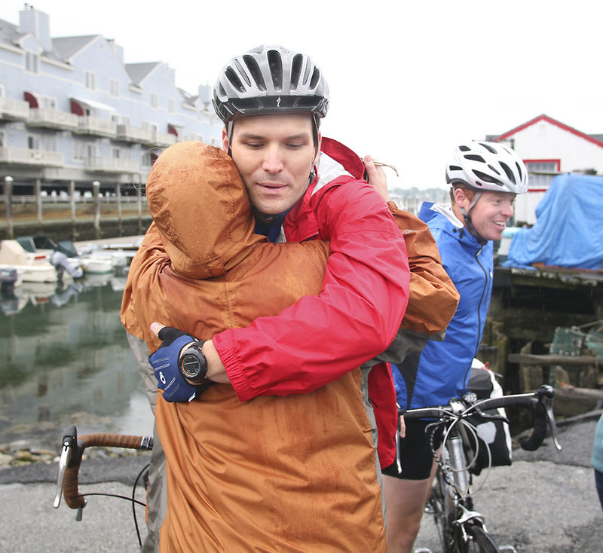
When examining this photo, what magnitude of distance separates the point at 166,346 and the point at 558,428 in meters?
6.70

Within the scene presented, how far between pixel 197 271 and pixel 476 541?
251 centimetres

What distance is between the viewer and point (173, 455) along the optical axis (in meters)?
1.71

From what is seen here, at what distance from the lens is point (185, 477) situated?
1667 millimetres

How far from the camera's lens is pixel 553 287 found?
14.6 meters

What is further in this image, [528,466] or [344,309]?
[528,466]

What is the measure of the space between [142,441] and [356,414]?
138cm

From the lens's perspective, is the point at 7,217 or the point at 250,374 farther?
the point at 7,217

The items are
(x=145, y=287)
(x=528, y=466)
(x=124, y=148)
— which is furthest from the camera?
(x=124, y=148)

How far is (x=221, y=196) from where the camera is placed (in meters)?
1.54

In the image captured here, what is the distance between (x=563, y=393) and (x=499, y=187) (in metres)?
6.14

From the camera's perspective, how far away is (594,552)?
4082mm

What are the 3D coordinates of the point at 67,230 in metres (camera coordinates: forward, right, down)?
(42.44, -19.00, -3.76)

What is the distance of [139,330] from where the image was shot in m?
1.85

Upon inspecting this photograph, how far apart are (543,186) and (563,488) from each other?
73.2 feet

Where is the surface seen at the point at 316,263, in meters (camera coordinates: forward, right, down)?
(1.67, 0.05, -0.04)

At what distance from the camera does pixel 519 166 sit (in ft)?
12.2

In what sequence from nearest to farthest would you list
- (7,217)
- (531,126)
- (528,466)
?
(528,466) → (531,126) → (7,217)

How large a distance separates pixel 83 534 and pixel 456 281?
11.6ft

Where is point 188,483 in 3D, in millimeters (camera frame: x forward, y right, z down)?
(1658, -357, 656)

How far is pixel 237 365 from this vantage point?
1.46m

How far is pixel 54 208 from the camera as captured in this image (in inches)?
1644

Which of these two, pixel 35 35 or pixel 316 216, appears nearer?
pixel 316 216
